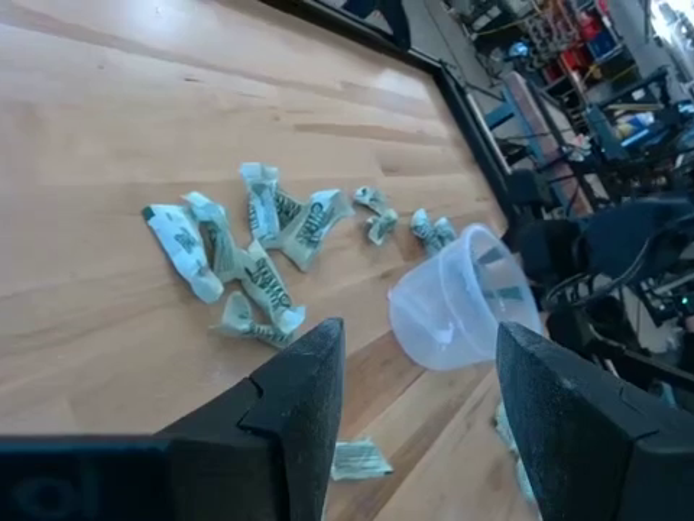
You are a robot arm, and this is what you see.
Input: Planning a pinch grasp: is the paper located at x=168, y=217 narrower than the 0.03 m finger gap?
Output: Yes.
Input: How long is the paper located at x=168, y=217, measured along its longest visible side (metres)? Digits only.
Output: 0.057
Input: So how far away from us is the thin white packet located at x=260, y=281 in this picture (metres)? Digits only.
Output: 0.272
